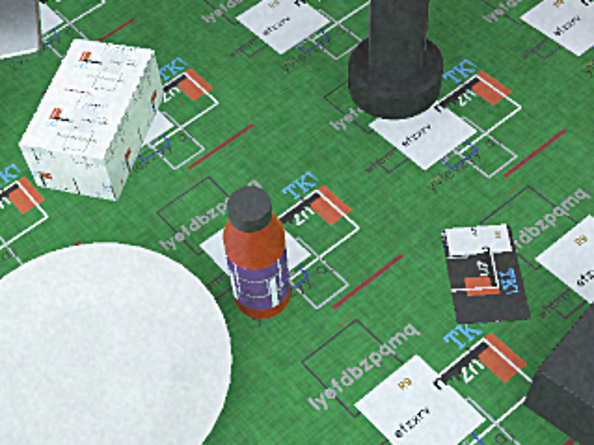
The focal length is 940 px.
what depth is the plate near column 86, row 377 at
Round it.
70 centimetres

Say the depth of the card near column 485, row 274. Round it.
74 centimetres

Depth reading at pixel column 170, row 306? Round it.
72 centimetres

